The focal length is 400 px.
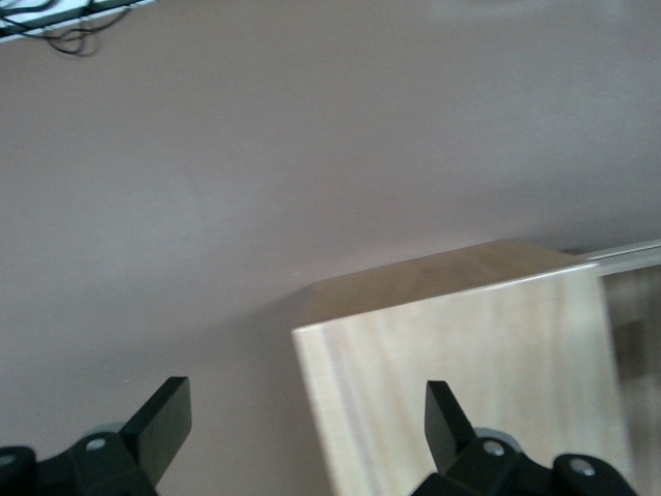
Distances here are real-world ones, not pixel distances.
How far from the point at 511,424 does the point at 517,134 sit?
0.362m

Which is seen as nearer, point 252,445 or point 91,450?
point 91,450

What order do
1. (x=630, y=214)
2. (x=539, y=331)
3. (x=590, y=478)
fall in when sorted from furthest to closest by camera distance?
1. (x=630, y=214)
2. (x=539, y=331)
3. (x=590, y=478)

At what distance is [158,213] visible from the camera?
1.827 ft

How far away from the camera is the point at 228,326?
570mm

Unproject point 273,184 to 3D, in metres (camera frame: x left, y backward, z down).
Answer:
(0.082, -0.545, -0.092)

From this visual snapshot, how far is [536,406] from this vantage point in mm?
345

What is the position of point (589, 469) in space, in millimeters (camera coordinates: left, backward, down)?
(-60, -93, 51)

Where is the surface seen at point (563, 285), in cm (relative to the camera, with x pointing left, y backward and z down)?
(-19.3, -33.4, 2.8)

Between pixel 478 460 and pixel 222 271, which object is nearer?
pixel 478 460

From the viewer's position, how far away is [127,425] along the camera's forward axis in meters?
0.116

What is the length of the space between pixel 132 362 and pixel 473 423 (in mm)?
478

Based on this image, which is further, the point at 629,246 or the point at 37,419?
the point at 37,419

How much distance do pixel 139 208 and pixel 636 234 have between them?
67.8cm

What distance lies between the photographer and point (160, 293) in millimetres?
569

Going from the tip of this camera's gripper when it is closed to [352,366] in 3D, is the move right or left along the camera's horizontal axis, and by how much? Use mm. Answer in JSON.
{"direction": "right", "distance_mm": 27}

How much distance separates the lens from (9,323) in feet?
1.921

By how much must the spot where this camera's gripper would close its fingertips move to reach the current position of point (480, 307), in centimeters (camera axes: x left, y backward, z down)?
(-13.5, -17.3, -1.6)

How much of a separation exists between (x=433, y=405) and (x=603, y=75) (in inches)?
22.13

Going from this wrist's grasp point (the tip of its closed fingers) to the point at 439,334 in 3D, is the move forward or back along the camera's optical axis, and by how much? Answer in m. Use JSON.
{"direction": "forward", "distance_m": 0.177}

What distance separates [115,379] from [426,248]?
490 mm

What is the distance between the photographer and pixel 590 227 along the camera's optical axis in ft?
1.746

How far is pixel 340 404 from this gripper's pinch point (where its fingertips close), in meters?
0.202

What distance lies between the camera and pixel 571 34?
50.7 cm

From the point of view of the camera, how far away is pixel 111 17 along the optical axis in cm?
53.3

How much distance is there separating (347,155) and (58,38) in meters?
0.423

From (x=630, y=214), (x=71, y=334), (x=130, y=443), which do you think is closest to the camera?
(x=130, y=443)
